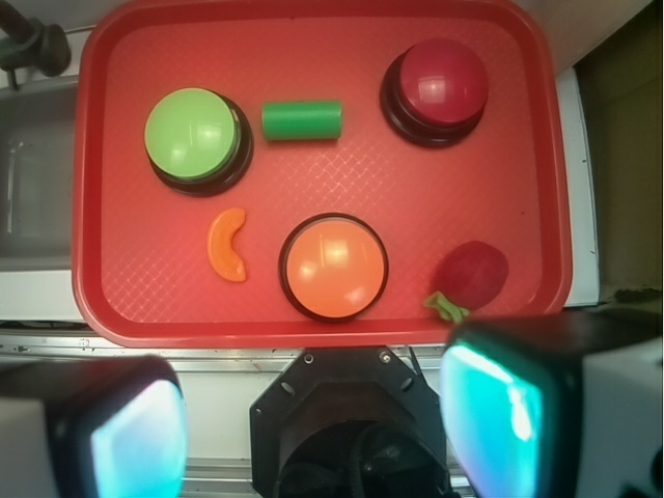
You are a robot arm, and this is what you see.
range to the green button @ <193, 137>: 26 centimeters
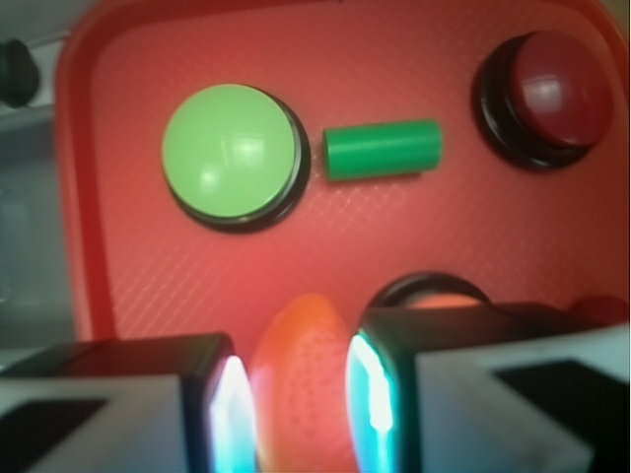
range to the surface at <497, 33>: 20 centimeters
